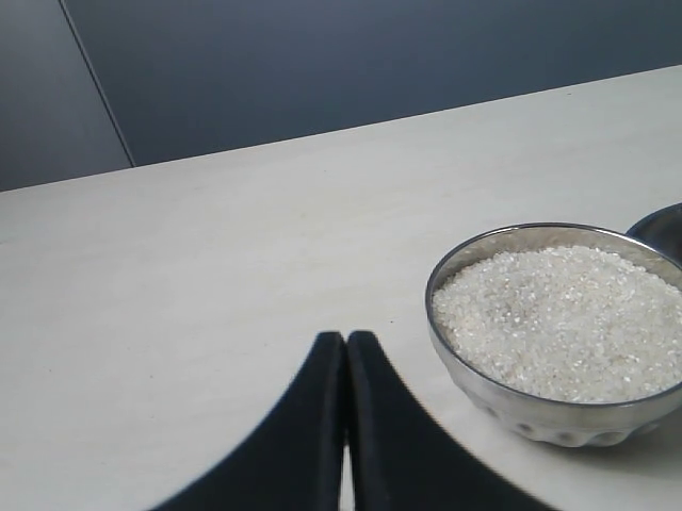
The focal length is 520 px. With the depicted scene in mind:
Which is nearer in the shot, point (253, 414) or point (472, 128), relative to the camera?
point (253, 414)

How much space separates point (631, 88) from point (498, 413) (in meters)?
0.54

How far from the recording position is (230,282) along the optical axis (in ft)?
1.45

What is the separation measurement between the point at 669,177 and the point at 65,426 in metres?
0.51

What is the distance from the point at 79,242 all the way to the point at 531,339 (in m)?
0.46

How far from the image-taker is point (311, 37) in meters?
0.86

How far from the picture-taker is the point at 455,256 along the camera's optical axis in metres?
0.32

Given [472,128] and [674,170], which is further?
[472,128]

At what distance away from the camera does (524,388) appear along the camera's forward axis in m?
0.24

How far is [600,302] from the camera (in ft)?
0.93

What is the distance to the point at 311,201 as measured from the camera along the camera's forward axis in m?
0.53

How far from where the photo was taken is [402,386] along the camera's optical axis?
3.57 inches

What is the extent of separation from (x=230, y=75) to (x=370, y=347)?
2.797 ft

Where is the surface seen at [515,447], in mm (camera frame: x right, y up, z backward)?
(93, -114, -278)

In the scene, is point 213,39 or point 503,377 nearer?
point 503,377

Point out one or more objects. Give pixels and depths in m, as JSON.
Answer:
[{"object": "bowl", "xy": [513, 410], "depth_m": 0.239}]

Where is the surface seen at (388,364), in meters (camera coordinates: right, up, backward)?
(0.009, -0.025, -0.098)

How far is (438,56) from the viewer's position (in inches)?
34.70
